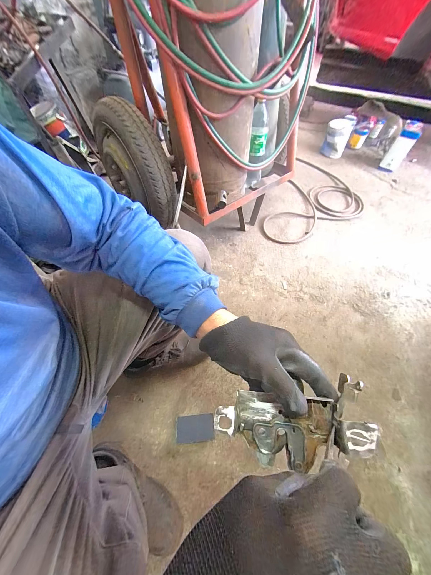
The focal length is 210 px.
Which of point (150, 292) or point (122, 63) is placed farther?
point (122, 63)

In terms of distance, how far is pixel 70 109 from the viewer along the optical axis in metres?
0.984

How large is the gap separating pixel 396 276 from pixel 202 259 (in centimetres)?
108.9

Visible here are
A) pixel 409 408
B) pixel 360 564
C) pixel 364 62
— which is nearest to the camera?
pixel 360 564

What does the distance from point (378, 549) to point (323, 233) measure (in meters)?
1.212

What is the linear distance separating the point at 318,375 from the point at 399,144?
1976mm

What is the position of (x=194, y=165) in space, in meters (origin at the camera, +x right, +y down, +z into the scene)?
(-0.074, -0.423, 0.720)

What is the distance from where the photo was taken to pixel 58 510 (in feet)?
0.871

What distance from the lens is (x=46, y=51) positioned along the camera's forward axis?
80.6cm

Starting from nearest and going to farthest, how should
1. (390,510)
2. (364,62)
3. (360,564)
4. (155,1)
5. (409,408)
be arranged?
(360,564), (155,1), (390,510), (409,408), (364,62)

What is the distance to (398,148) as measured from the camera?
143.7 cm

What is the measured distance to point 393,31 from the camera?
1.546m

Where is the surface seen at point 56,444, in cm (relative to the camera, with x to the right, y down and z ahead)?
(-21.4, 21.1, 28.0)

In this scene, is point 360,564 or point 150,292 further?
point 150,292

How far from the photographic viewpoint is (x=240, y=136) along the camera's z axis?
2.423 ft

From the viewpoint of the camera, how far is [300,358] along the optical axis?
23.9 cm

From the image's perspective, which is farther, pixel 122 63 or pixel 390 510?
pixel 122 63

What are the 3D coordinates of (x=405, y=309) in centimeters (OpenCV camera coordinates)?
(84.0, 9.7, 91.8)

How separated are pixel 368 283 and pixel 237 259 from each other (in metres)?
0.627

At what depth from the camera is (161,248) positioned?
296 mm

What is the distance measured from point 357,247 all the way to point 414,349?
0.535 meters

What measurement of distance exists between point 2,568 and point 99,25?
204.9 centimetres

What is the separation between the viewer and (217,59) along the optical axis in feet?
1.785
